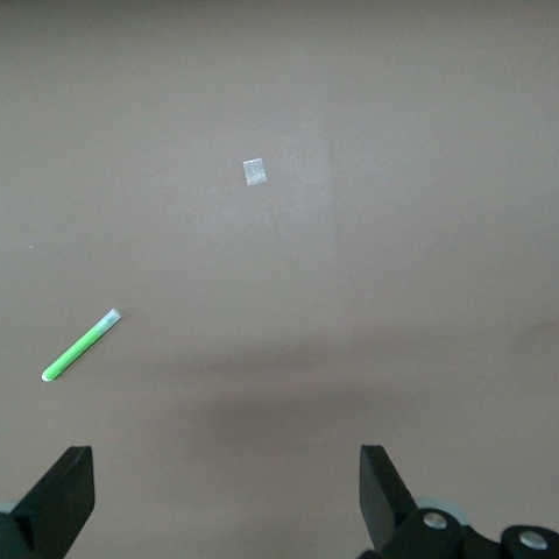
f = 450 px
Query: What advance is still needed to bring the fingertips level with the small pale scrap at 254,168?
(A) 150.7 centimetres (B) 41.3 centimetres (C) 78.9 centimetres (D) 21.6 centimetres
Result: (B)
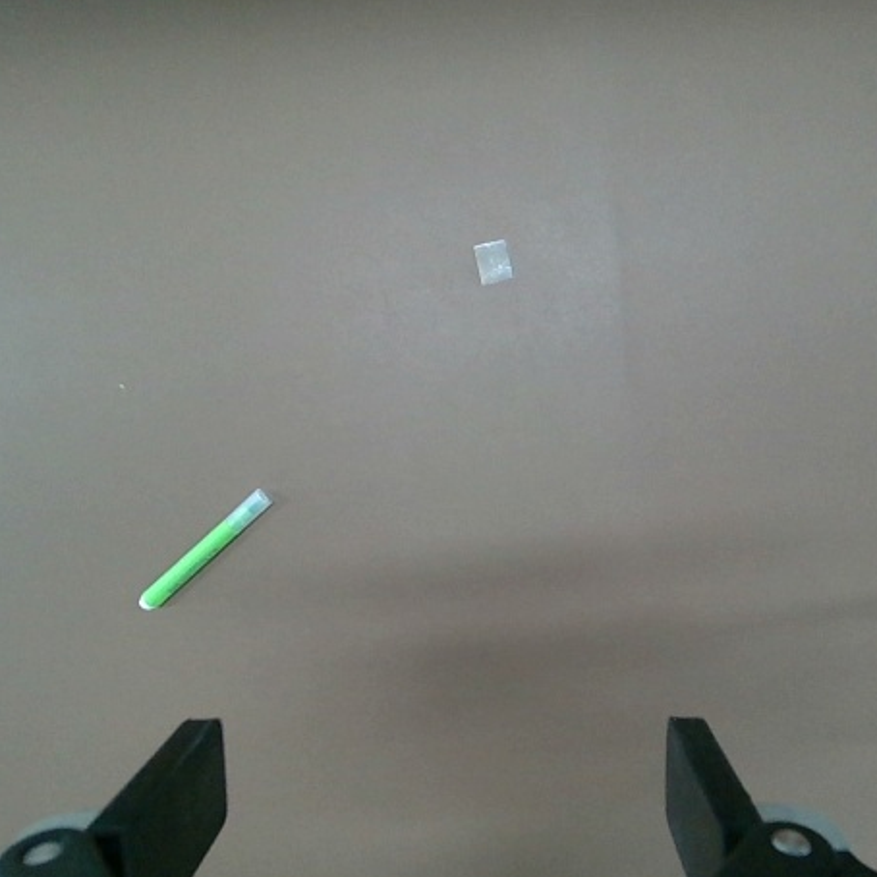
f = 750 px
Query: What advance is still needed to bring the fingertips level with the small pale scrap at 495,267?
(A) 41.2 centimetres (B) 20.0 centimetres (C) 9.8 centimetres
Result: (A)
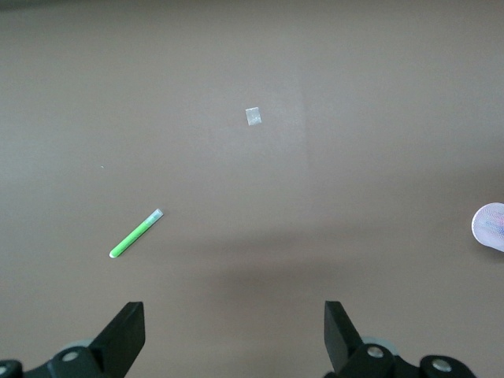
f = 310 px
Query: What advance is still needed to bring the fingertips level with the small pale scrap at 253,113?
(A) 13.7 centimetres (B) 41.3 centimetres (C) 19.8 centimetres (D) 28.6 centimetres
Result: (B)
